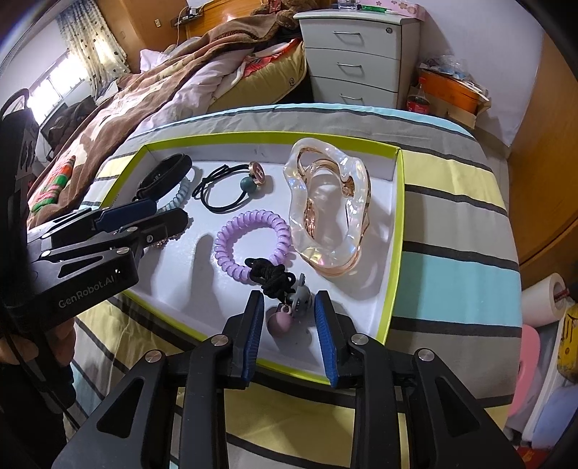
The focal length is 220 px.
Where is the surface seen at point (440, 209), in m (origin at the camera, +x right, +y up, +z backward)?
(0.117, 0.025, -0.140)

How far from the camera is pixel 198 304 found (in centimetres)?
14.2

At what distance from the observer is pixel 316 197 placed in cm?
16.3

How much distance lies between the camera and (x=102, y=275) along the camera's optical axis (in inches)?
2.85

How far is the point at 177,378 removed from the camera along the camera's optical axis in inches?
2.42

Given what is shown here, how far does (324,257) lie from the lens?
10.9 centimetres

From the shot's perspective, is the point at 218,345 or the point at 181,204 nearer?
the point at 218,345

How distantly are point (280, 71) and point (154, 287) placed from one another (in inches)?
34.26

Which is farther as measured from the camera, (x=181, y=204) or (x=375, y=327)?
(x=181, y=204)

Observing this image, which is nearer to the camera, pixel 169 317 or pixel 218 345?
pixel 218 345

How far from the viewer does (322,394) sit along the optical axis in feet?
0.343

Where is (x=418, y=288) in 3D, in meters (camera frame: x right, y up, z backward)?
(0.082, -0.029, -0.121)

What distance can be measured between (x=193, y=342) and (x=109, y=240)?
86 mm

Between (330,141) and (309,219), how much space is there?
7.2 cm

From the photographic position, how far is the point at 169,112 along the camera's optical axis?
46.6 centimetres

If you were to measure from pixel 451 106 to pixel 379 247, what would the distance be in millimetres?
979

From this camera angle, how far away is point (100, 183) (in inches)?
10.73

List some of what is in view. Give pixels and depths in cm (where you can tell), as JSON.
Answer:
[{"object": "purple coil hair tie", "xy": [253, 240]}, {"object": "grey charm", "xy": [301, 297], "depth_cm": 11.6}, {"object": "black knotted cord", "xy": [271, 276]}, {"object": "teal bead", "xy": [248, 184], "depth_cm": 16.7}]
